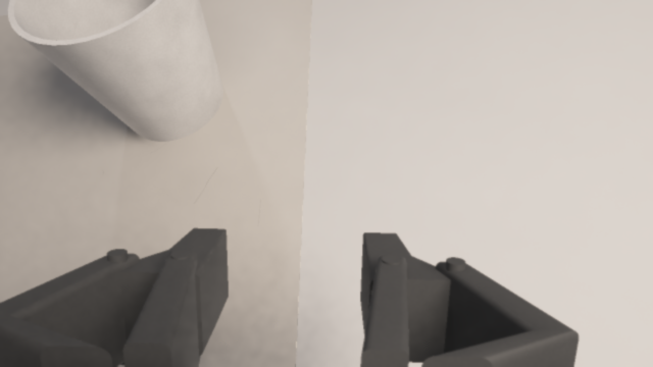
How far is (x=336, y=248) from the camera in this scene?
0.817ft

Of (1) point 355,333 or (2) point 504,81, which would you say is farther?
(2) point 504,81

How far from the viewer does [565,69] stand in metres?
0.283

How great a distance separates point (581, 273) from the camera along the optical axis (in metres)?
0.223

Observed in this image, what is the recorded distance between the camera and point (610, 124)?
0.260m

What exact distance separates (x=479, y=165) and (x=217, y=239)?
16.9 cm

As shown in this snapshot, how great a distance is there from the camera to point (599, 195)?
0.789 feet

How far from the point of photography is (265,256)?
0.252 metres

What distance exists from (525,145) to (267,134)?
14.5 cm

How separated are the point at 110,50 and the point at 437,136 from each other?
17.2 centimetres

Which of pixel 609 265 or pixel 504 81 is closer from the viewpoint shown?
pixel 609 265

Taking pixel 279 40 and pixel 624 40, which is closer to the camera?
pixel 624 40

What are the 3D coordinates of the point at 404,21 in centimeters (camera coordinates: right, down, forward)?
(5.2, -10.7, 32.6)

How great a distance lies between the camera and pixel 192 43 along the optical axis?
0.259m

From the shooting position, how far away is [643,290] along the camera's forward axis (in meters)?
0.215

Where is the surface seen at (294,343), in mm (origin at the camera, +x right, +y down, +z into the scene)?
(-15, 74, 227)

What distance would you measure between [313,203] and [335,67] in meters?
0.099

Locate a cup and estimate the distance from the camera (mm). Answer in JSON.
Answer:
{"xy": [131, 58], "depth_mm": 235}
